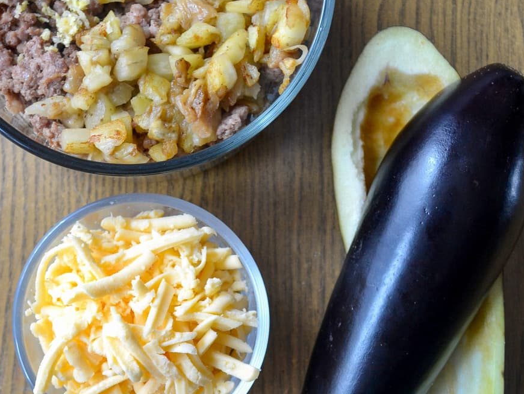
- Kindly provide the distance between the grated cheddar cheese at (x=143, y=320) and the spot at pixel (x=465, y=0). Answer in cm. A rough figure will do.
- 22 cm or so.
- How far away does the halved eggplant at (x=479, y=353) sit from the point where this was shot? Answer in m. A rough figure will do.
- I'd estimate 0.51 m.
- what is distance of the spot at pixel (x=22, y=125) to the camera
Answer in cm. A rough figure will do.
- Estimated at 49 cm.
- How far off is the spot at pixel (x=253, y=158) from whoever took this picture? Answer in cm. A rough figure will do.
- It's about 53 cm away.
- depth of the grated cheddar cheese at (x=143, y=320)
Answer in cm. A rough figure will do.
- It's 47 cm away.
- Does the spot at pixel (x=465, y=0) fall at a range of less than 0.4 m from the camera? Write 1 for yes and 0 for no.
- 0
